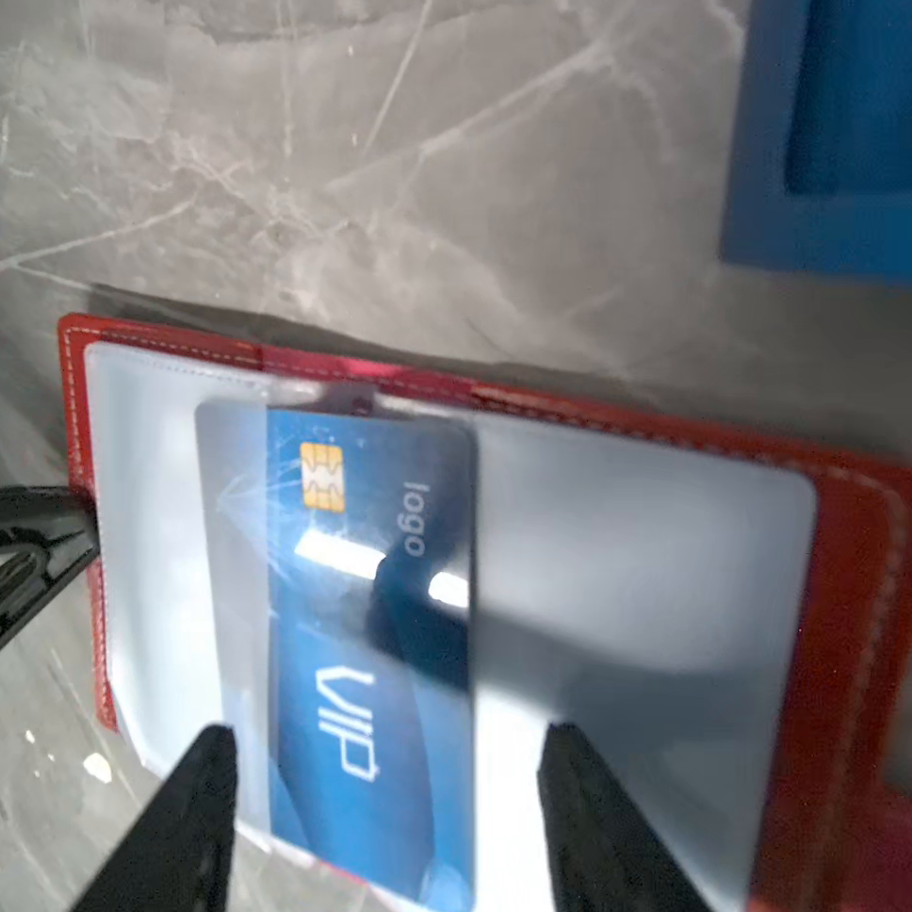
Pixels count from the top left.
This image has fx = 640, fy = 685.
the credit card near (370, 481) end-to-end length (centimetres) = 8.9
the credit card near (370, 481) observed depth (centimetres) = 11.2
